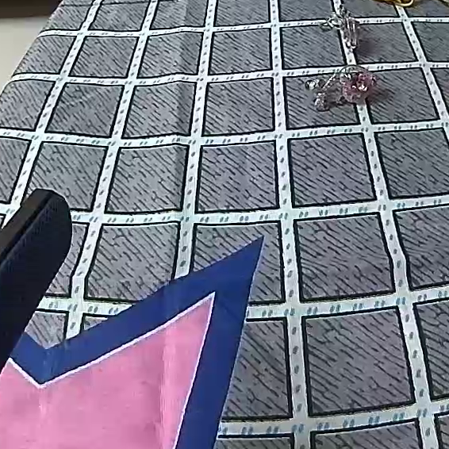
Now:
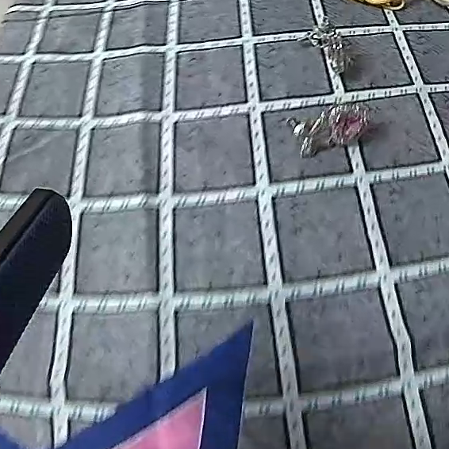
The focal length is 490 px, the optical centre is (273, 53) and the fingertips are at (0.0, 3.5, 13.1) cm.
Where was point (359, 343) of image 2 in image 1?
[359, 259]
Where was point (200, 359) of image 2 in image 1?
[212, 267]
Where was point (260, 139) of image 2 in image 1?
[281, 96]
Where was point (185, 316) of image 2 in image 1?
[203, 229]
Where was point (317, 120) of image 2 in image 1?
[331, 83]
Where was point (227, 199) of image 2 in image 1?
[248, 141]
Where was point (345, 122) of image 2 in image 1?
[354, 84]
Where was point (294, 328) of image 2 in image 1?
[300, 243]
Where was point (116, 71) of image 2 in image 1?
[159, 45]
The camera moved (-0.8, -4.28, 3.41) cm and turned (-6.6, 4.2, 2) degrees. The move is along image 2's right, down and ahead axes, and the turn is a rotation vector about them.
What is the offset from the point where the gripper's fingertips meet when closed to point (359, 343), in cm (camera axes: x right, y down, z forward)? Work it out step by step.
In image 1: (359, 259)
Lens distortion: too large to triangulate
Depth ≈ 14.3 cm
Right of the camera ≈ 2.9 cm
Down from the camera ≈ 9.8 cm
Offset = (right, down, depth) − fingertips = (2.9, 9.8, 14.3) − (0.0, 3.5, 13.1) = (2.9, 6.3, 1.2) cm
Is that point where the fingertips would close? no
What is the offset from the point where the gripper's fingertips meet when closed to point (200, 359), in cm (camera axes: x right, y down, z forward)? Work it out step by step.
In image 1: (212, 267)
Lens distortion: too large to triangulate
Depth ≈ 14.0 cm
Right of the camera ≈ -2.4 cm
Down from the camera ≈ 10.3 cm
Offset = (right, down, depth) − fingertips = (-2.4, 10.3, 14.0) − (0.0, 3.5, 13.1) = (-2.4, 6.8, 0.9) cm
Is that point where the fingertips would close? no
